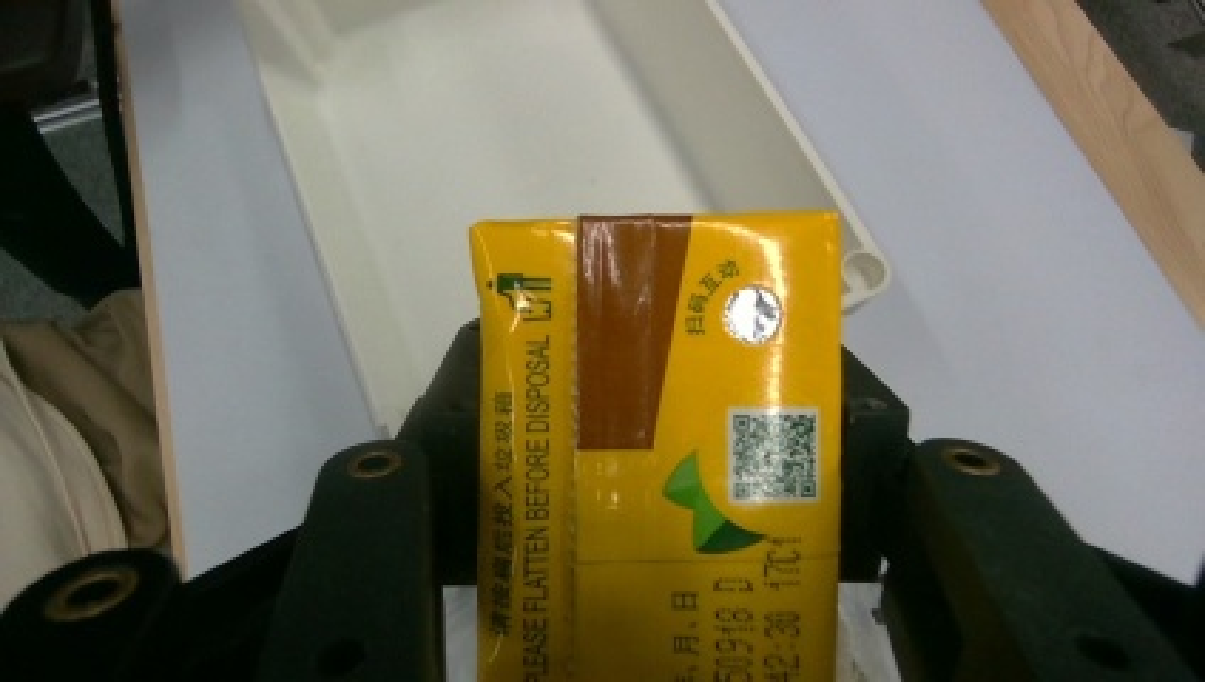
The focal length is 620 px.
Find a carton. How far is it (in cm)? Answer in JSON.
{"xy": [660, 427], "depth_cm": 7.5}
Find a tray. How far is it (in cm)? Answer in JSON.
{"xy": [350, 183], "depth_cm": 33.3}
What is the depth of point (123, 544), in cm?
30.4
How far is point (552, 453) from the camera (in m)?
0.08
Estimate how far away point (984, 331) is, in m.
0.30
